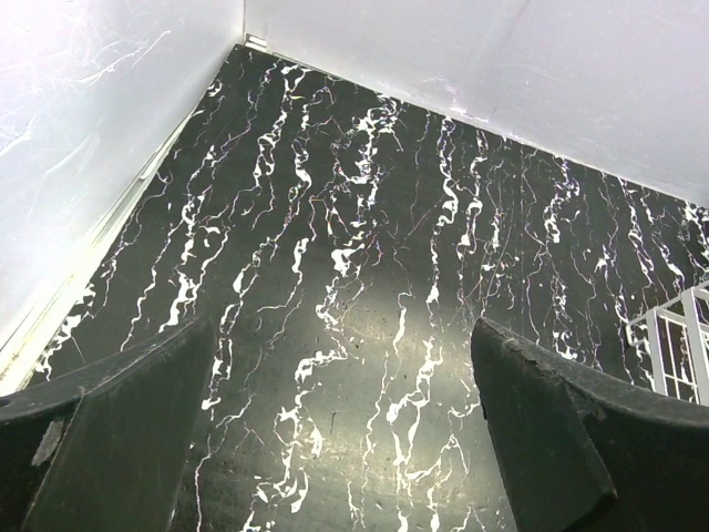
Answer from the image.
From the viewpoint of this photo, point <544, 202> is 691 mm away.
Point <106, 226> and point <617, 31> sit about 722 mm from each other.
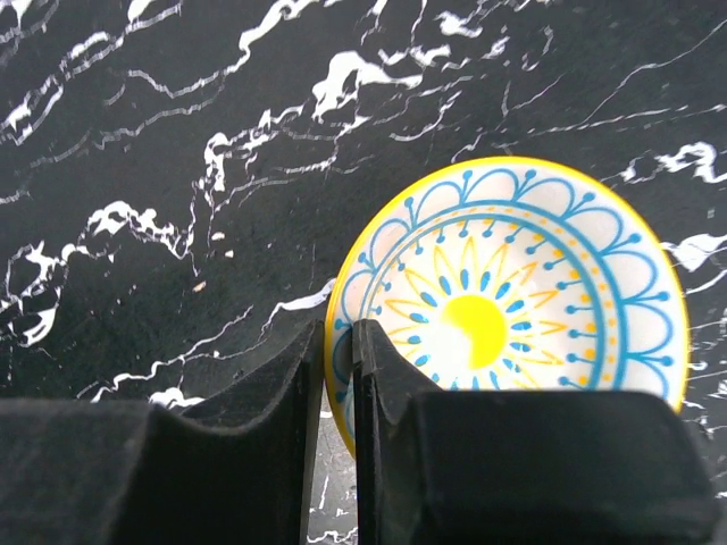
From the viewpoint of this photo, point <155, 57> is 250 mm away.
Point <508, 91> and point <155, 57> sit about 195 mm from each other.
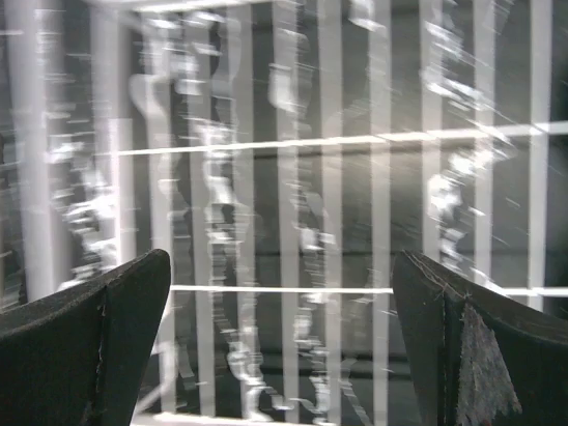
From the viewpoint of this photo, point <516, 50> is 237 mm away.
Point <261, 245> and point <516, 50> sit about 203 mm from each other.
